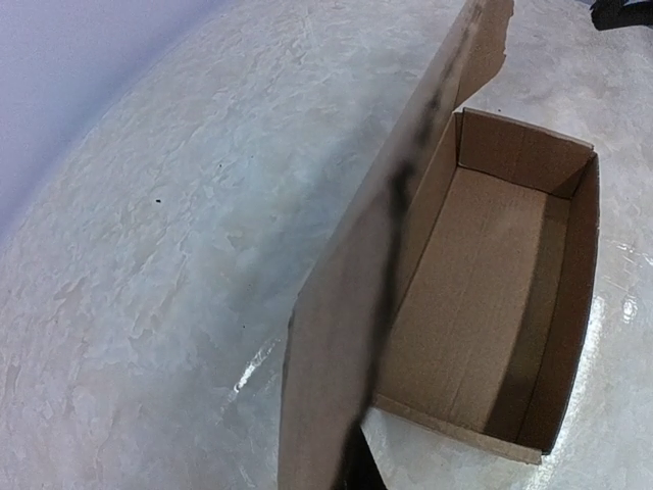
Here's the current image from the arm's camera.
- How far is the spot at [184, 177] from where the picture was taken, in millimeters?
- Roughly 309 millimeters from the viewpoint.
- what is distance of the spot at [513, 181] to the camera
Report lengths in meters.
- Roughly 0.227 meters.
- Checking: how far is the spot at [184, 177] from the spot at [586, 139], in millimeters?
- It comes to 354 millimeters.
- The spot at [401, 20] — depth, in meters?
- Close to 0.373 meters.
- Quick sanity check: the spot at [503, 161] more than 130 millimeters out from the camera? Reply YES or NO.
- YES.
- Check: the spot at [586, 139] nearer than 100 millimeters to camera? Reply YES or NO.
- NO.
